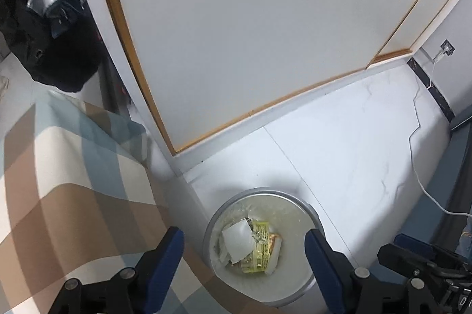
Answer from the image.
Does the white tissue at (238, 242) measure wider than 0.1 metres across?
Nope
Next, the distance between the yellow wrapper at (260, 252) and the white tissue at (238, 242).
5.9 centimetres
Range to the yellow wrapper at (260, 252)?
47.1 centimetres
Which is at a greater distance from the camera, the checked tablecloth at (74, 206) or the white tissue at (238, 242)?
The white tissue
